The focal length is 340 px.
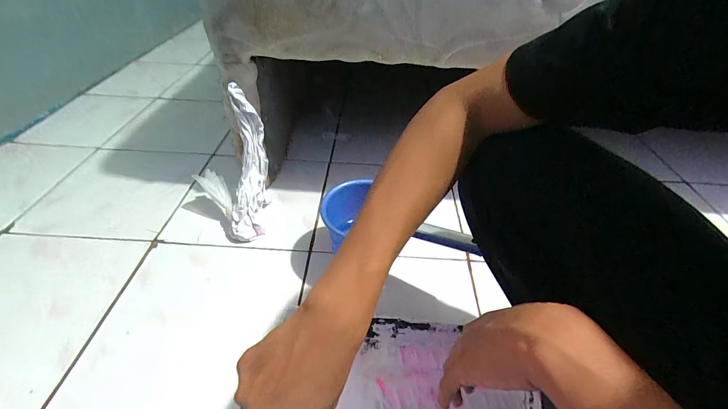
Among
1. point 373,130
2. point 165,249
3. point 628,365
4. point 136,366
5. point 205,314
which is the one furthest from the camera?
point 373,130

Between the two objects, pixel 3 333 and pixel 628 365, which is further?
pixel 3 333

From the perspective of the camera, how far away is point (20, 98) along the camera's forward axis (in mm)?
1114

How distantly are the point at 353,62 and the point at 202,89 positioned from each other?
63.6cm

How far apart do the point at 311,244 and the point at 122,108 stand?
0.841m

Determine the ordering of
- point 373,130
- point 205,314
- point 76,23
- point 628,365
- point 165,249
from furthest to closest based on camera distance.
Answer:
point 76,23 > point 373,130 > point 165,249 > point 205,314 > point 628,365

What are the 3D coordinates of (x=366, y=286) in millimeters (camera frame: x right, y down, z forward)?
(2, 64, 267)

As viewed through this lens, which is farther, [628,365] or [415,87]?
[415,87]

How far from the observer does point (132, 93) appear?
1.065 metres

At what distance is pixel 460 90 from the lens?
31.4 centimetres

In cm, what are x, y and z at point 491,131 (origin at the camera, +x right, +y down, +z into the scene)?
(11.5, -6.6, 30.8)

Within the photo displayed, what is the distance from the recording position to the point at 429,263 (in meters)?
0.652

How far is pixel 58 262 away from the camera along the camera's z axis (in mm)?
609

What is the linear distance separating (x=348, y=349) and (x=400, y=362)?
251 millimetres

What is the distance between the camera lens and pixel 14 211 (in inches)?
27.14

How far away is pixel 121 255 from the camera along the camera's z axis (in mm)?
621

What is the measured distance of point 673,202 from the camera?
311 mm

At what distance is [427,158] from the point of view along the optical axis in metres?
0.305

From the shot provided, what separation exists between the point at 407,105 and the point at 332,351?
560 millimetres

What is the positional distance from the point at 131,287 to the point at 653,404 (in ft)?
2.208

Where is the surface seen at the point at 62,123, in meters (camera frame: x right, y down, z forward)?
(-0.856, -0.229, 0.971)

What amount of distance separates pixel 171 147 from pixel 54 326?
1.541ft

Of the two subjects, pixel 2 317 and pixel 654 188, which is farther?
pixel 2 317
